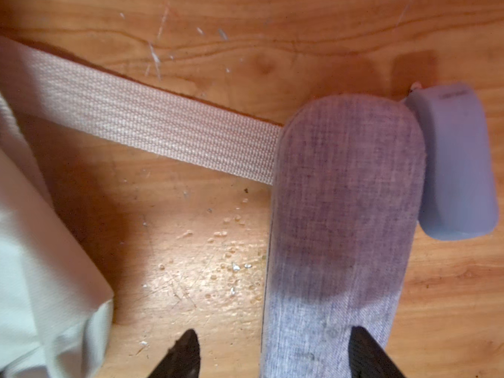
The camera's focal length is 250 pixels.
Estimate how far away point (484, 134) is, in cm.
9.6
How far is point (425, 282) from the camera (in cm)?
15.0
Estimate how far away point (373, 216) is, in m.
0.096
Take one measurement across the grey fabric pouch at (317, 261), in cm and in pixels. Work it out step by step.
Actual span ~ 5.9 cm
Opposite edges: (268, 257), (405, 270)
Apparent span = sqrt((405 - 268)**2 + (270 - 257)**2) = 138 px
